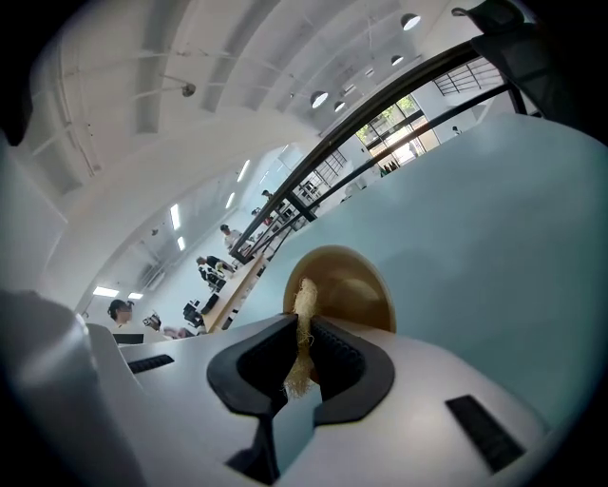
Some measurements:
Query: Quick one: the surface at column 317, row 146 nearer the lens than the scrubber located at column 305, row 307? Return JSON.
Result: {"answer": false}
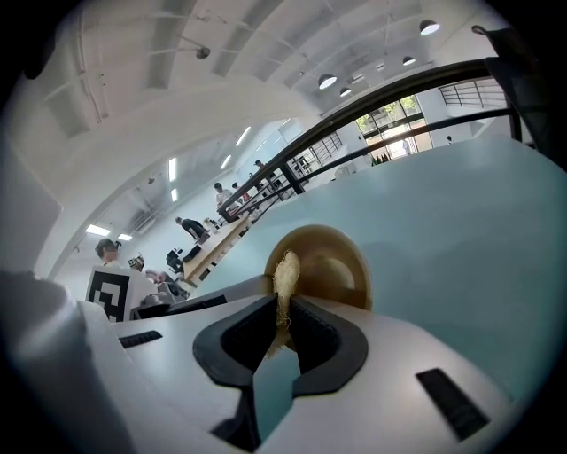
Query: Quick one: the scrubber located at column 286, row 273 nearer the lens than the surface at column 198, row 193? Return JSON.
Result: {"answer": true}
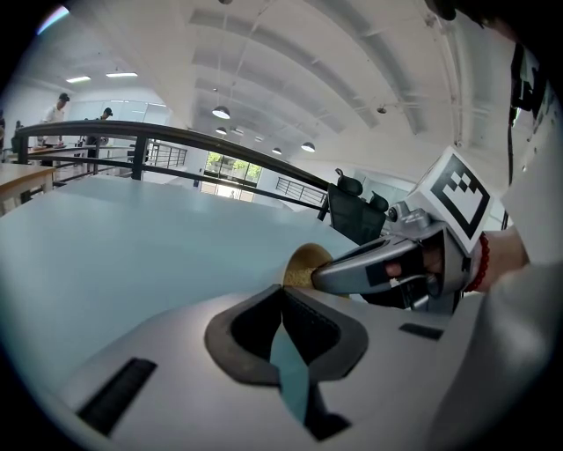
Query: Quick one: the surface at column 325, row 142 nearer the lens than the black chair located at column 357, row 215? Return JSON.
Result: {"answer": false}
